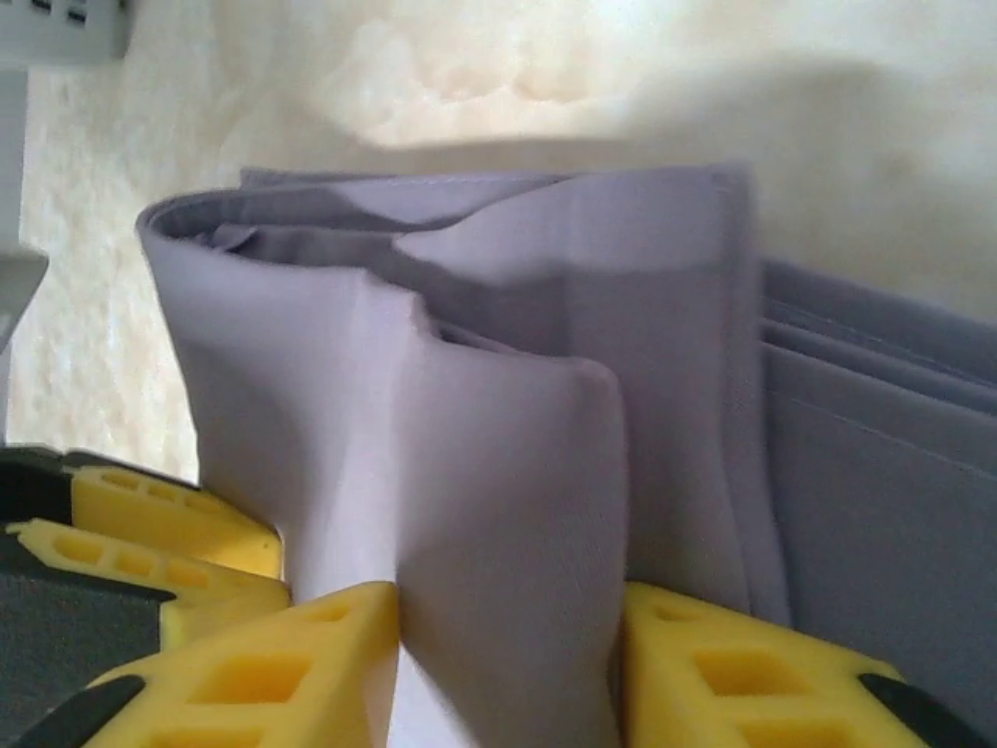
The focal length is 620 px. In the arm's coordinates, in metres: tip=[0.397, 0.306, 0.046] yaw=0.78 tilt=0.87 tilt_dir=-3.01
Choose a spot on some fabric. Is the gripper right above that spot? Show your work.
Fabric: at (447, 373)
Going straight down, the gripper lands at: (502, 612)
Error right in the picture: about -0.002 m
Error up in the picture: about 0.036 m
Picture right, in the arm's axes = (cos(yaw), sin(yaw)) = (cos(0.78), sin(0.78)) = (0.711, 0.703)
Picture up, in the arm's axes = (-sin(yaw), cos(yaw)) = (-0.703, 0.711)
Move = error right * picture right + error up * picture up = -0.002 * (0.711, 0.703) + 0.036 * (-0.703, 0.711) = (-0.027, 0.024) m
Target = tip + move = (0.397, 0.306) + (-0.027, 0.024) = (0.370, 0.330) m
Length of the move = sqrt((-0.027)^2 + 0.024^2) = 0.036 m
Lined up (within 0.02 m)? 0.036 >= 0.02, so no
